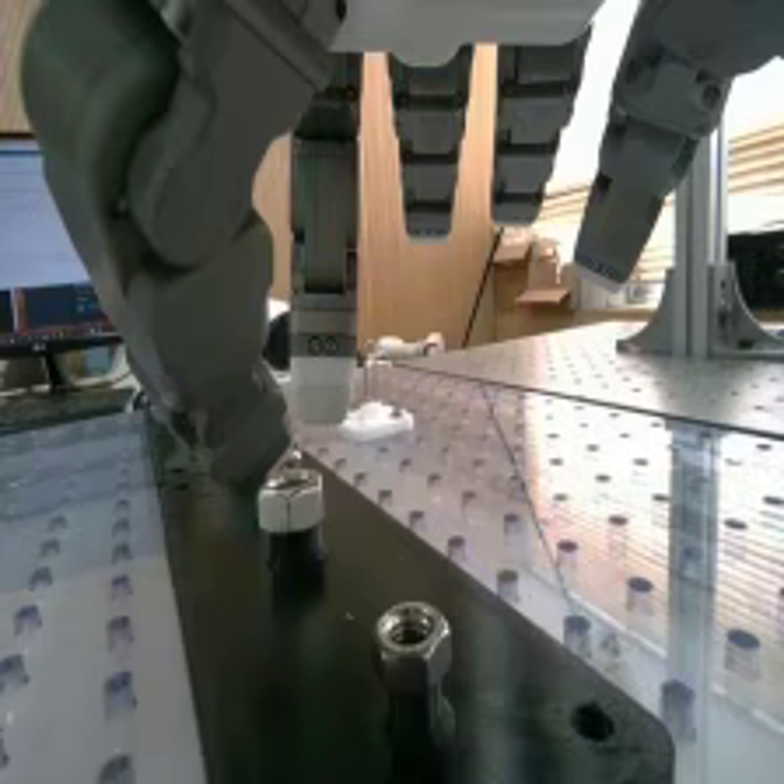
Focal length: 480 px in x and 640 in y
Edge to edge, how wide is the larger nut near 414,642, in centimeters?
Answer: Close to 1.2 centimeters.
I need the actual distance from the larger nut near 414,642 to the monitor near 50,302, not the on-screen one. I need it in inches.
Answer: It's about 42.2 inches.
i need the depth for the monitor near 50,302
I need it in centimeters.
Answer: The monitor near 50,302 sits about 91.1 centimeters away.
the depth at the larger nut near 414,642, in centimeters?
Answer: About 8.6 centimeters from the camera.
